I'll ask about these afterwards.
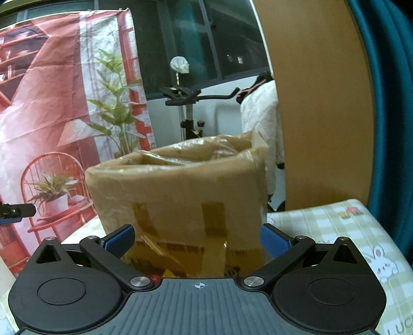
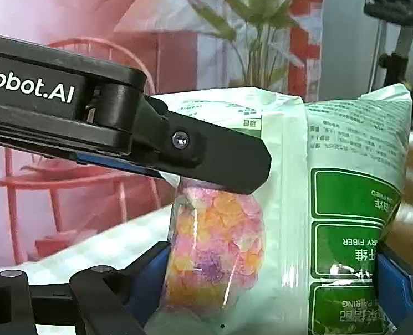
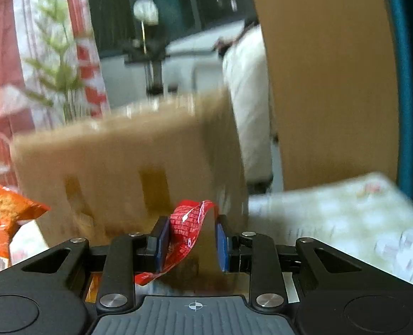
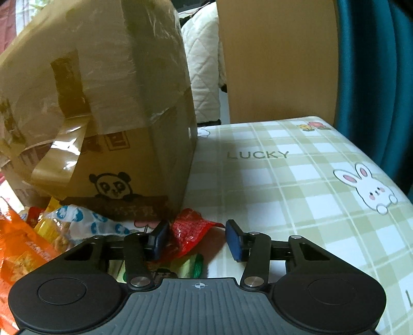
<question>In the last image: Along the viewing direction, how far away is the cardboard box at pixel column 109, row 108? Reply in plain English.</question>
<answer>Looks like 4.8 inches.</answer>
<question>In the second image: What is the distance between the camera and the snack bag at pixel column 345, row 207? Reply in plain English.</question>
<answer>Somewhere near 4.6 inches.</answer>
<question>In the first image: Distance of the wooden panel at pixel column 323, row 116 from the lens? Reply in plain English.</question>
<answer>18.2 inches or so.</answer>
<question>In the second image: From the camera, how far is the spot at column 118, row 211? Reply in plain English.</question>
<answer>I'd estimate 48.8 inches.</answer>
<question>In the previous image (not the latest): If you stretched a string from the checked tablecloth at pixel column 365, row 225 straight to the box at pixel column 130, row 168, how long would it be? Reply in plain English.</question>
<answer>13.8 inches or so.</answer>
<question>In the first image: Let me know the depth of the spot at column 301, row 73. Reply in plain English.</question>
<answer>18.0 inches.</answer>
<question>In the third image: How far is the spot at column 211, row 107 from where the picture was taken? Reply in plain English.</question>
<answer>Approximately 9.8 inches.</answer>
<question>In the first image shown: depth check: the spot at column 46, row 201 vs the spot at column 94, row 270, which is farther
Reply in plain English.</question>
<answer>I think the spot at column 46, row 201.</answer>
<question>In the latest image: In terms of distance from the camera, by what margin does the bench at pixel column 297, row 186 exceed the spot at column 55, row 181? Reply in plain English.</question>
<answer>The bench at pixel column 297, row 186 is 4.2 inches farther back.</answer>
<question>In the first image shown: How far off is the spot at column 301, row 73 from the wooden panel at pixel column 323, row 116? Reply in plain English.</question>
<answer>Around 5.7 inches.</answer>
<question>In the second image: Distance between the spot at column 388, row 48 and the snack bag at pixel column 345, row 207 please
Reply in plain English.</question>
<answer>58.2 inches</answer>
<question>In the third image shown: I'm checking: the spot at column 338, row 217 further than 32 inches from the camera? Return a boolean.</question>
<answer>False</answer>
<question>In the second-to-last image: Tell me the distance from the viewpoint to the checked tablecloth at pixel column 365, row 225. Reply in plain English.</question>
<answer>14.0 inches.</answer>
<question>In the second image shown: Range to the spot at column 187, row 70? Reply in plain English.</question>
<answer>Maybe 44.9 inches.</answer>
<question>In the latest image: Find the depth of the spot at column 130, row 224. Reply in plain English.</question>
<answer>Roughly 7.8 inches from the viewpoint.</answer>
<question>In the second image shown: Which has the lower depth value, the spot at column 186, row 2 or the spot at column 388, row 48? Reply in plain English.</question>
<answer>Pretty sure it's the spot at column 186, row 2.</answer>
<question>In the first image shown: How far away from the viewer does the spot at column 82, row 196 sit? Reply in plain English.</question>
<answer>Approximately 39.4 inches.</answer>
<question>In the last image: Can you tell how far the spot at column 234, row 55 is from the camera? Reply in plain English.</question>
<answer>About 17.3 inches from the camera.</answer>
